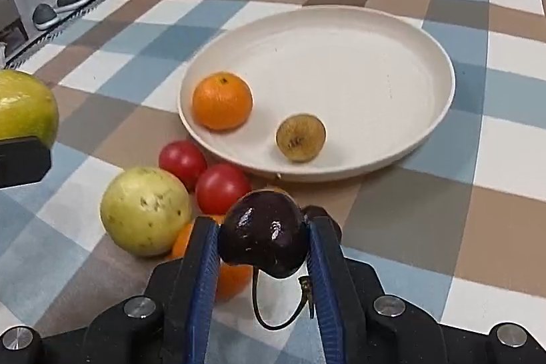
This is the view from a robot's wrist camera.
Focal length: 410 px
gripper aperture needed for the small brown fruit, in cm? Format: JSON
=> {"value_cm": 3.2}
Depth estimate for the dark cherry, please. I need it in cm. Format: JSON
=> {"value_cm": 11.9}
